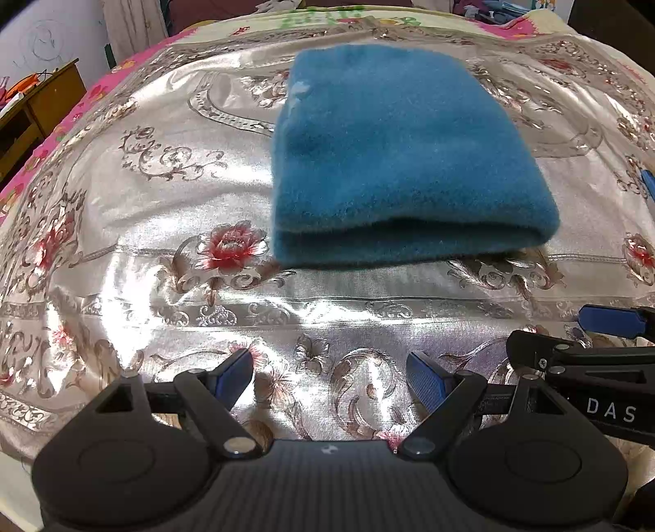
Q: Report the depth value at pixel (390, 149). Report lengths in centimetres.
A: 19.5 centimetres
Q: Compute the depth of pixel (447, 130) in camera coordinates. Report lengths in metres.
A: 0.195 metres
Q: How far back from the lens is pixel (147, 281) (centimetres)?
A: 19.9 centimetres
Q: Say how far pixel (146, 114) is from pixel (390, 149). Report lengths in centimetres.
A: 39.8 centimetres
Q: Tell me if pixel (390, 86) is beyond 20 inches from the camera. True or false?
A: false
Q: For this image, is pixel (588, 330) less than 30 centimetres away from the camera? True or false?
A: true
